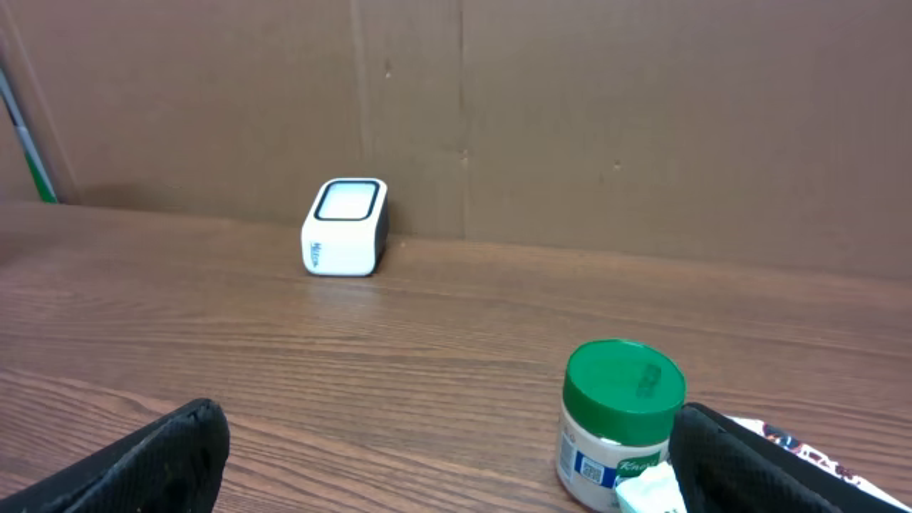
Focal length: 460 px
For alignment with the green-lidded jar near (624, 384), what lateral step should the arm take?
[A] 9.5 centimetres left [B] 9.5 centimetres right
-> B
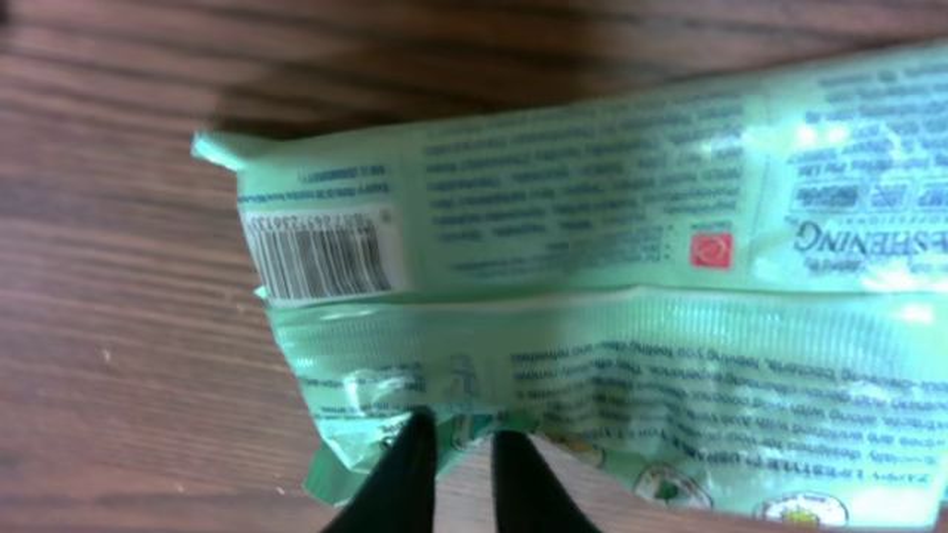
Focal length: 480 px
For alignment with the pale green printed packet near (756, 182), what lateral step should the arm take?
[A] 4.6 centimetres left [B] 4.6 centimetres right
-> B
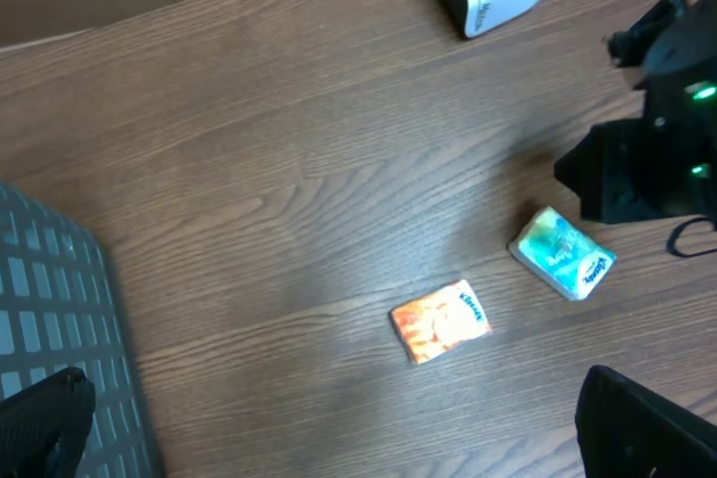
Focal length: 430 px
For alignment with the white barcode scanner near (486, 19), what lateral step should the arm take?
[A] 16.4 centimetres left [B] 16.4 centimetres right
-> B
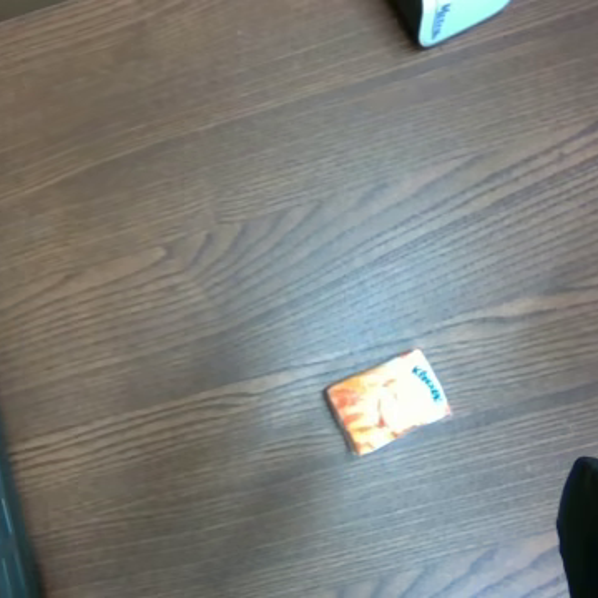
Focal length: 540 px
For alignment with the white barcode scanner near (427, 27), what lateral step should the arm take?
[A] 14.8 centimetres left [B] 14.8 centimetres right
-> B
